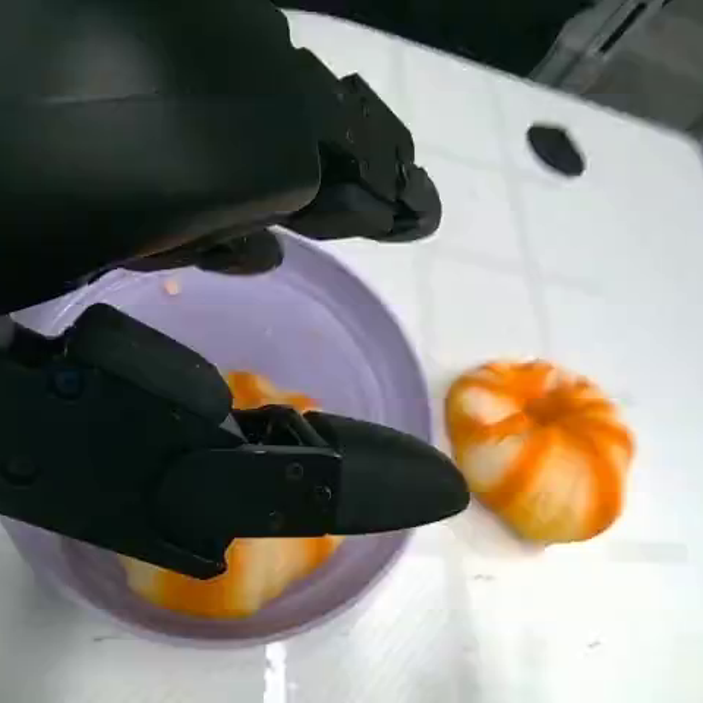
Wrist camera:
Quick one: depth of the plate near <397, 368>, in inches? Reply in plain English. In camera coordinates, the plate near <397, 368> has a depth of 11.7 inches.
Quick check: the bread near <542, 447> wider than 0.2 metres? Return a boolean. false
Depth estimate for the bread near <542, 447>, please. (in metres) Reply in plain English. Looking through the camera, the bread near <542, 447> is about 0.280 metres away.
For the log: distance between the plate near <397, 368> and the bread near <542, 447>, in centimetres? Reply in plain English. The 3D distance between the plate near <397, 368> and the bread near <542, 447> comes to 8.0 centimetres.
